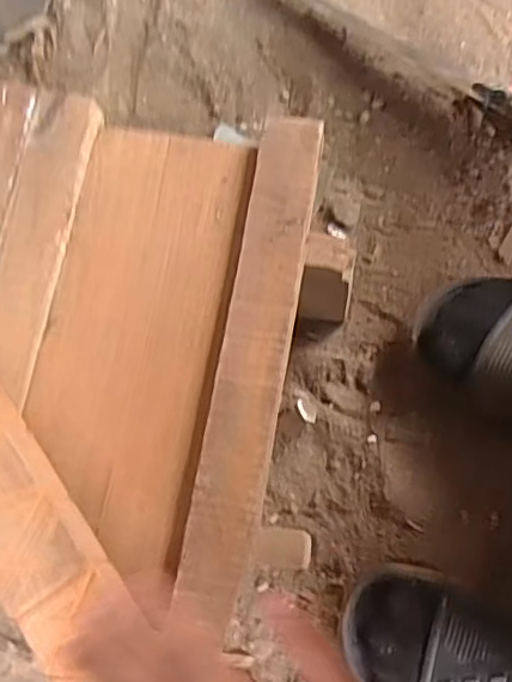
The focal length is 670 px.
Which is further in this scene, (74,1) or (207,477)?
(74,1)

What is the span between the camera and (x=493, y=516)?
489 mm

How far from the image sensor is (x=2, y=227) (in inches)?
18.09

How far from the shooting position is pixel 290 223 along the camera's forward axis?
44.0 centimetres

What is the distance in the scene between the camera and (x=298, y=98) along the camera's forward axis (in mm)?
630

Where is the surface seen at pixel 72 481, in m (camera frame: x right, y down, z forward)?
(-0.112, 0.086, 0.403)

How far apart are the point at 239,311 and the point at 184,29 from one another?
36.5 cm

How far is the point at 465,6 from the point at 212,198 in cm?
35.2

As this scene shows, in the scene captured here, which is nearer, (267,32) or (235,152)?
(235,152)

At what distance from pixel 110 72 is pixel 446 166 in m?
0.322

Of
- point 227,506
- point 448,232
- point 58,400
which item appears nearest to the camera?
point 227,506

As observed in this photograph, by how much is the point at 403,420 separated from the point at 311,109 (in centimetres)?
29.5

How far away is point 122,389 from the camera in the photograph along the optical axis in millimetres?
431

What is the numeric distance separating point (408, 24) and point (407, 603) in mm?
518

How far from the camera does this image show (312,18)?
652mm

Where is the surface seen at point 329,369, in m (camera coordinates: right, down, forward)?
(0.059, 0.023, 0.535)

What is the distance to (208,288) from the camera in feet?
1.458

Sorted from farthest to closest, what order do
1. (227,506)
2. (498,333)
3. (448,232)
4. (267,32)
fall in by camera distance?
(267,32) → (448,232) → (498,333) → (227,506)

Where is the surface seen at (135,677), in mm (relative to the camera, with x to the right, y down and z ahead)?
(-48, 134, 254)

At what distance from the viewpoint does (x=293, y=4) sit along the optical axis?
66.1 centimetres

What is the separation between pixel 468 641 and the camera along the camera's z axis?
0.408 m

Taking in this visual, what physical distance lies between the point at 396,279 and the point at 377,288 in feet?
0.058
